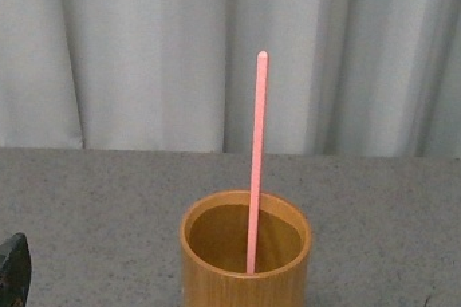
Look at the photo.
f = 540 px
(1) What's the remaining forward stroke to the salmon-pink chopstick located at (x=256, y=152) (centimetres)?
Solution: roughly 22.9 centimetres
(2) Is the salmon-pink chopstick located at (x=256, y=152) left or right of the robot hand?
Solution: right
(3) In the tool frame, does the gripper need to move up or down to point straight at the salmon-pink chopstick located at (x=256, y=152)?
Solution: down
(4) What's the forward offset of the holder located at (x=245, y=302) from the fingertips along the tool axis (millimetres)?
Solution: roughly 144 millimetres
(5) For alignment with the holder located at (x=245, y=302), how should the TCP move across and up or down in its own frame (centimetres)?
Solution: right: 2.2 centimetres, then down: 17.5 centimetres
